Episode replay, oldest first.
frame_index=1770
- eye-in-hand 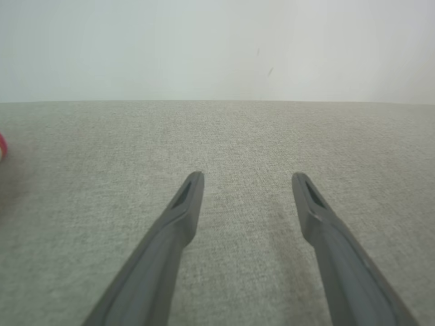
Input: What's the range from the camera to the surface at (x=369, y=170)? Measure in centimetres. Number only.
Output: 15.5
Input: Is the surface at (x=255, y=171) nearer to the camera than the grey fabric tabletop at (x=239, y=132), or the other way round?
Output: surface at (x=255, y=171)
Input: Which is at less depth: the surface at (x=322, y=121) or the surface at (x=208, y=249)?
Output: surface at (x=208, y=249)
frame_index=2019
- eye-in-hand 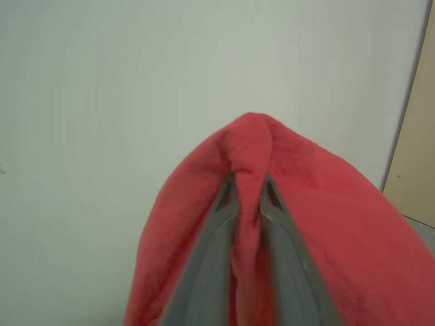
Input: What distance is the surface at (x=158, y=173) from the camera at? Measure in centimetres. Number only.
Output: 42.7
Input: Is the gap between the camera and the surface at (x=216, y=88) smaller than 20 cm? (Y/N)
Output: N.
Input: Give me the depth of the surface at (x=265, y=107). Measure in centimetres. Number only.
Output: 51.9
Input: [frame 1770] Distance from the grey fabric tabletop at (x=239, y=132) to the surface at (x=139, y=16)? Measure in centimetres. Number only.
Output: 30.6
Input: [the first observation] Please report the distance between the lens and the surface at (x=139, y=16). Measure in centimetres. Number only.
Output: 35.9
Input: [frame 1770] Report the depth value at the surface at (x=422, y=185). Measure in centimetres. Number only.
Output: 14.4
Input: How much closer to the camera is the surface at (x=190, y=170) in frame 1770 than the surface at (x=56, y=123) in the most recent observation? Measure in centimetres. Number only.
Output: 18.6
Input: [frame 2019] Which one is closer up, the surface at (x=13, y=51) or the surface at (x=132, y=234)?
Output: surface at (x=13, y=51)
